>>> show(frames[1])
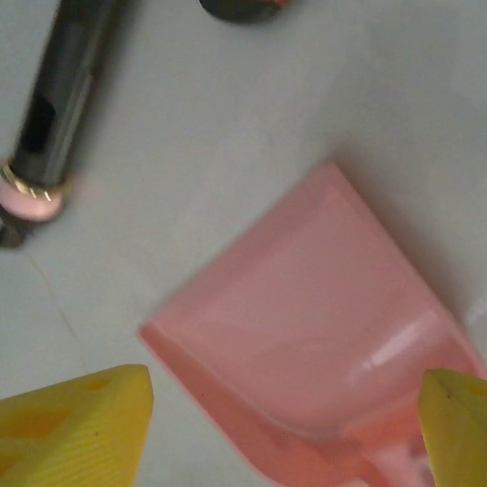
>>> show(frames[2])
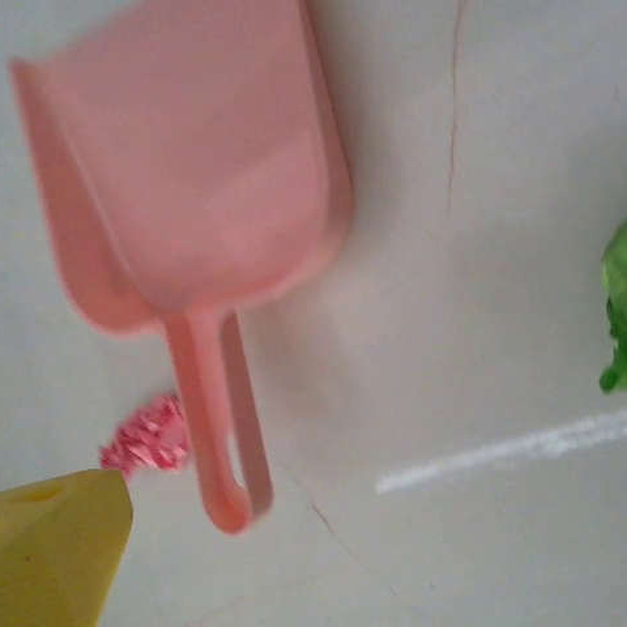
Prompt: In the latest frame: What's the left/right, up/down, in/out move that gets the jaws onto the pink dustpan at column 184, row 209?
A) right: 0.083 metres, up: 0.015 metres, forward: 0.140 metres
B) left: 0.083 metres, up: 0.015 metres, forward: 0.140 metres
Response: B) left: 0.083 metres, up: 0.015 metres, forward: 0.140 metres

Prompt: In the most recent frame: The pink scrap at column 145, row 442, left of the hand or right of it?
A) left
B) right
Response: A) left

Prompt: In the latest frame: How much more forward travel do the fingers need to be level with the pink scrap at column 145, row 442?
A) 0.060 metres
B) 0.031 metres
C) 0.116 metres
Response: C) 0.116 metres

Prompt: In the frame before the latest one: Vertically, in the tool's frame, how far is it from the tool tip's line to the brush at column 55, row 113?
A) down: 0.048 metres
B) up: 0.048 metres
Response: B) up: 0.048 metres

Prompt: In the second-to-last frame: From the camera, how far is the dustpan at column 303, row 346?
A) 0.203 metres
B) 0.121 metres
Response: A) 0.203 metres

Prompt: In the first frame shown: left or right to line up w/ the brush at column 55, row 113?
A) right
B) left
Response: B) left

